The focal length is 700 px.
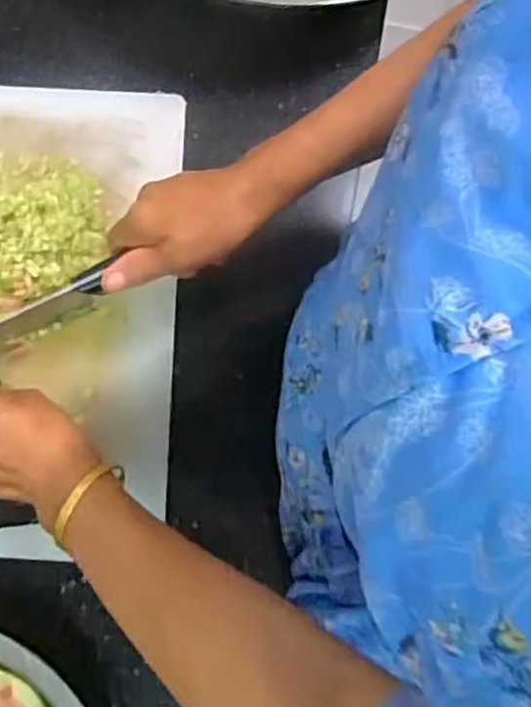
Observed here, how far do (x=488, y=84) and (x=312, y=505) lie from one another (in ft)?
0.959

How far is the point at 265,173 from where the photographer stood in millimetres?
430

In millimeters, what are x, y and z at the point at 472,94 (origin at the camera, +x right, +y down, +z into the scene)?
(61, -80, 211)

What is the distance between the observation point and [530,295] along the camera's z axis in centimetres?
19.7

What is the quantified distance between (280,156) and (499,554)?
0.303 meters

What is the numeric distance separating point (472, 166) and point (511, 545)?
0.100 m

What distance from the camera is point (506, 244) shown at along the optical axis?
20.0 cm

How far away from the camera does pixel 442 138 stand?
0.215 metres

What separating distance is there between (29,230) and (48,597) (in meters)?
0.317

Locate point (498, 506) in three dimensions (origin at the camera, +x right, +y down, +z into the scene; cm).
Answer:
(5.2, 3.3, 18.3)

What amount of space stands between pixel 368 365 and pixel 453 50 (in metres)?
0.105

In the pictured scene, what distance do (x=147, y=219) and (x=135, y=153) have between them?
0.175 metres

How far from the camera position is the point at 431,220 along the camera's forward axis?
0.688 feet

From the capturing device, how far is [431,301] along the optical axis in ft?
0.682

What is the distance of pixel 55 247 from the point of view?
21.61 inches

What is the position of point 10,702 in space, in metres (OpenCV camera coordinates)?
(-0.169, 0.219, 0.479)

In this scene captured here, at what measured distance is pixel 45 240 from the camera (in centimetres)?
54.6

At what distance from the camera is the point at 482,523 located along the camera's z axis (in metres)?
0.185
